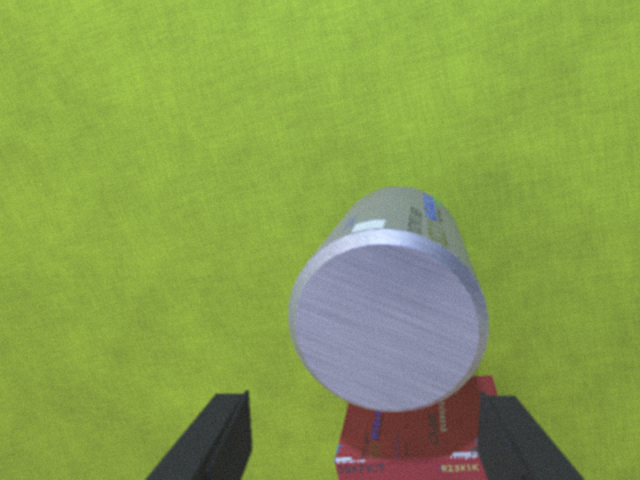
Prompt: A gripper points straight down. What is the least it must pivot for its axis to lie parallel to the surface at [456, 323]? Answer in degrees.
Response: 90 degrees.

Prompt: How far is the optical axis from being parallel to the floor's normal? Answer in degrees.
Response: 21 degrees.

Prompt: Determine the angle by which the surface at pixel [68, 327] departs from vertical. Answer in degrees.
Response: 90 degrees.

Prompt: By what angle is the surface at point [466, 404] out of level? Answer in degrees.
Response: 90 degrees.

